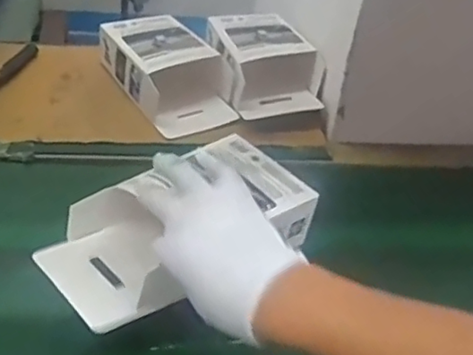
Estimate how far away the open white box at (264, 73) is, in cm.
103.7
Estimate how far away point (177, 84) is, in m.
0.951
